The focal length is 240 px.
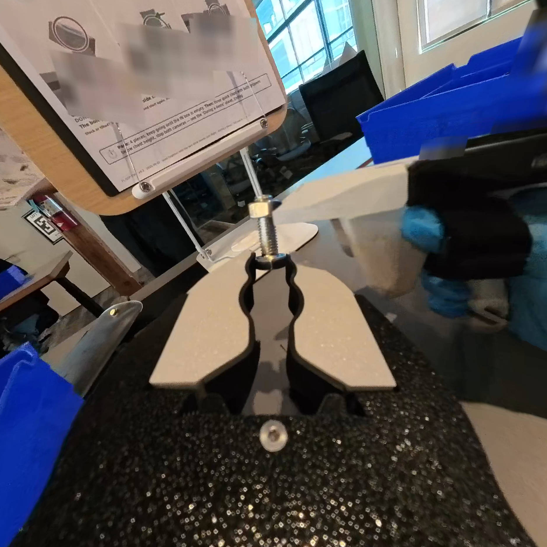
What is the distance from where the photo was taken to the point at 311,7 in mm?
3806

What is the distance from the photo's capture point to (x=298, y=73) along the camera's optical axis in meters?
4.667

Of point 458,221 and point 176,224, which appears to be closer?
point 458,221

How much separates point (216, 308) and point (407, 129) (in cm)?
38.2

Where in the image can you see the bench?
(333,160)

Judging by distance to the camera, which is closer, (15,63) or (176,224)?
(15,63)

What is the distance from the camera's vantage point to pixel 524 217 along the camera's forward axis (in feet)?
0.299

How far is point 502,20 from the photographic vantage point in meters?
2.504

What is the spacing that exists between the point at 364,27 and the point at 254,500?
15.738 ft

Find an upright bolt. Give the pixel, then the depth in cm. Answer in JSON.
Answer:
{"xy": [266, 236], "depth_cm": 12.2}

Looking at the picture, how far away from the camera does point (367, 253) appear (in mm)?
107

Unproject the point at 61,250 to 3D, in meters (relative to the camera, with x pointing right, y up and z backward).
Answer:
(-2.670, 0.292, -2.934)

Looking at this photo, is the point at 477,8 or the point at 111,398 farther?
the point at 477,8

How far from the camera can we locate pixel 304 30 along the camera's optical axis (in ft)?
13.430

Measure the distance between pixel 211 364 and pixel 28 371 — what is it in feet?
0.605

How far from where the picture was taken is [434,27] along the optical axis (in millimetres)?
2968

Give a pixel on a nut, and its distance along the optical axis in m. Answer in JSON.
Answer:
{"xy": [261, 209], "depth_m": 0.116}

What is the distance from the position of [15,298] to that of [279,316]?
1566mm

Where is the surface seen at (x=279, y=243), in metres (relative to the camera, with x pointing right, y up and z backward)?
(0.010, 0.047, -0.370)

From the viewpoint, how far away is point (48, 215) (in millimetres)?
1749
